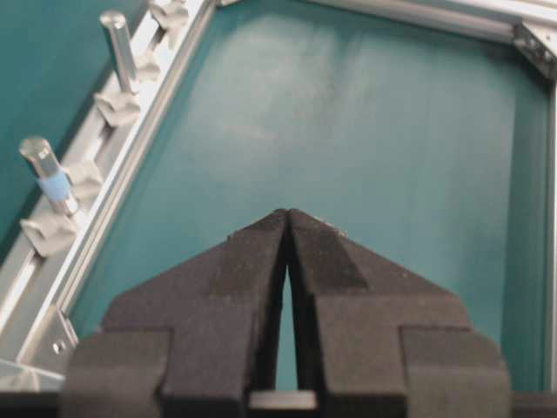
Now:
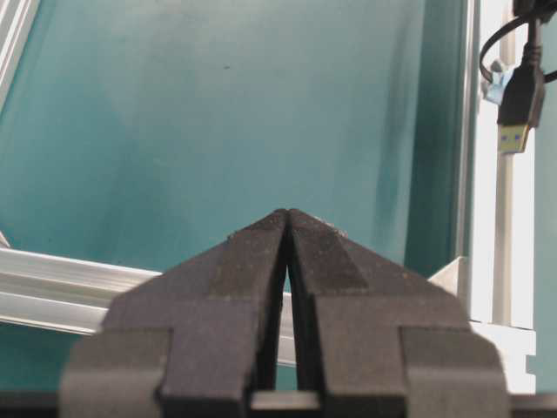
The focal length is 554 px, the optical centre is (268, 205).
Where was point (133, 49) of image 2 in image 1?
[232, 196]
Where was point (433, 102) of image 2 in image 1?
[522, 275]
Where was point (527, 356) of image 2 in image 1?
out of view
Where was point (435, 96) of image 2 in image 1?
[523, 269]
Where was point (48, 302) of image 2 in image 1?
out of view
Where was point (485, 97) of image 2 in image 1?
out of view
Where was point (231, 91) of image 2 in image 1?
hidden
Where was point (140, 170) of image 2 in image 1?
hidden
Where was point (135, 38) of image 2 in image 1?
[234, 187]
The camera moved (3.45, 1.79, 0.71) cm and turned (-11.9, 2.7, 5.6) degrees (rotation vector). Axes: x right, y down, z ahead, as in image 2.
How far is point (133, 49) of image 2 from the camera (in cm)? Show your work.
In image 1: (232, 196)
Lens distortion: small
Without the rotation = (232, 196) rotated by (11.9, -2.7, -5.6) degrees = (198, 84)
Parallax in x = 198 - 133 = 65 px
Pixels from centre = 198 - 268 = -70 px
Depth = (focal length × move right - pixels from centre × move ahead) / parallax = (554 × 3.45 - (-70) × 0.71) / 65 = (1911.3 - (-49.7)) / 65 = 1961 / 65 = 30.2 cm
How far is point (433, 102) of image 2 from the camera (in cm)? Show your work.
In image 1: (522, 275)
Lens distortion: small
Without the rotation = (522, 275) rotated by (11.9, -2.7, -5.6) degrees = (491, 136)
Parallax in x = 491 - 433 = 58 px
Pixels from centre = 491 - 268 = 223 px
Depth = (focal length × move right - pixels from centre × move ahead) / parallax = (554 × 3.45 - 223 × 0.71) / 58 = (1911.3 - 158.33) / 58 = 1752.97 / 58 = 30.2 cm
